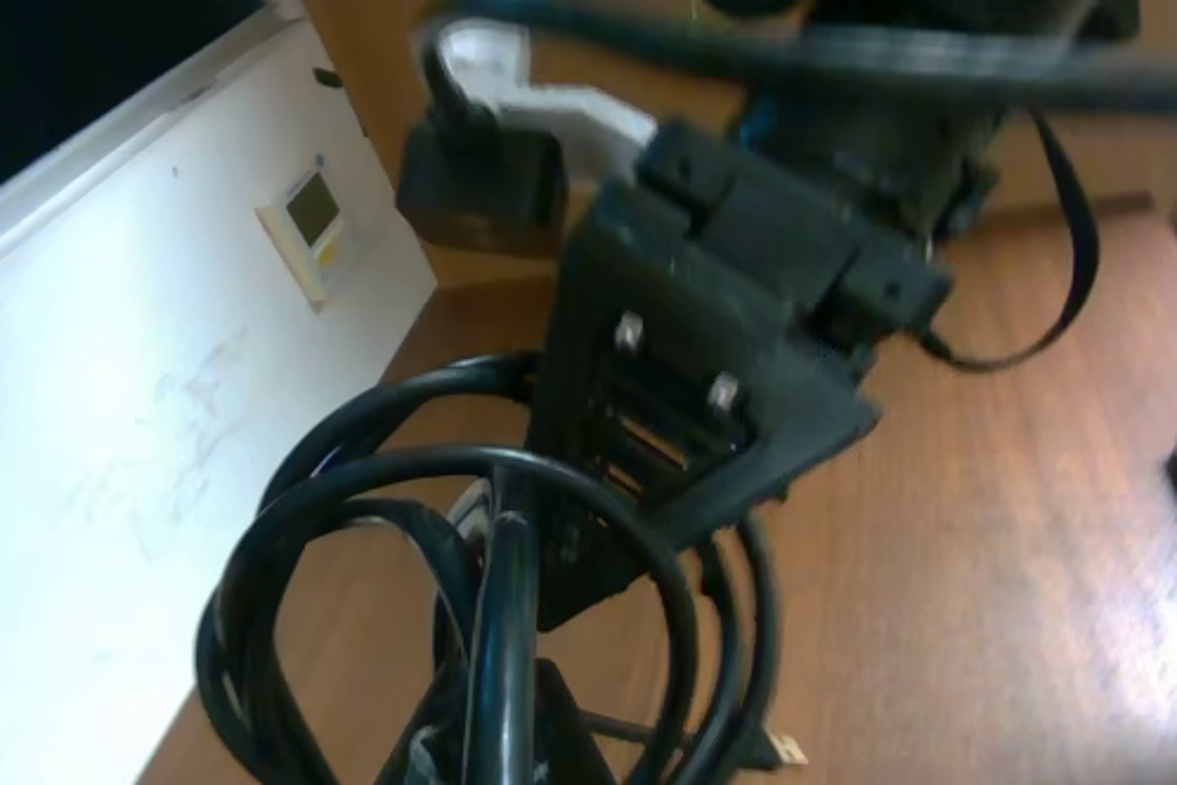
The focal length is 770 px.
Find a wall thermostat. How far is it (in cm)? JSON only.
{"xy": [306, 223], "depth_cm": 83.2}
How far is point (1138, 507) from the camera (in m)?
0.51
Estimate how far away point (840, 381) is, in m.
0.14
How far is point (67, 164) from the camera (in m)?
0.63
